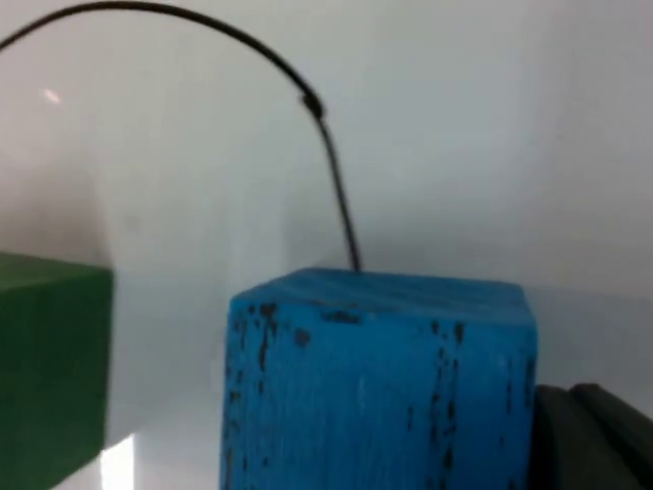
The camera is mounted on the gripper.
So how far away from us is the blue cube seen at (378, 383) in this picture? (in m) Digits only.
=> 0.096
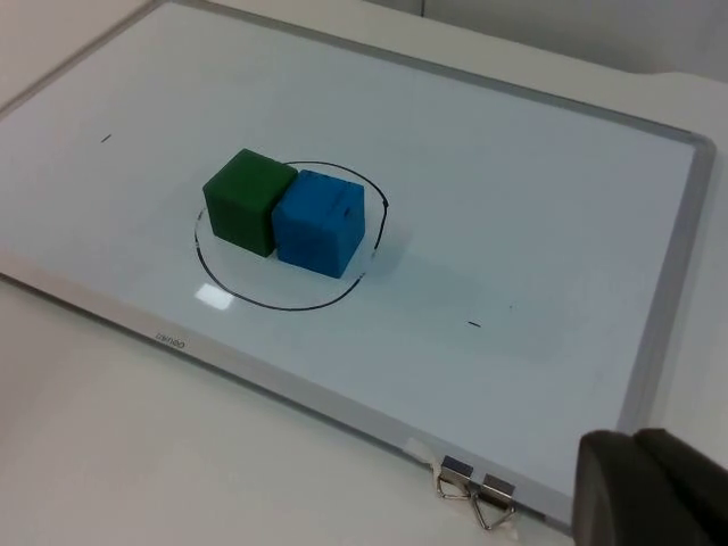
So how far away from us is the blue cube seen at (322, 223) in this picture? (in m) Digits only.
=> 0.462
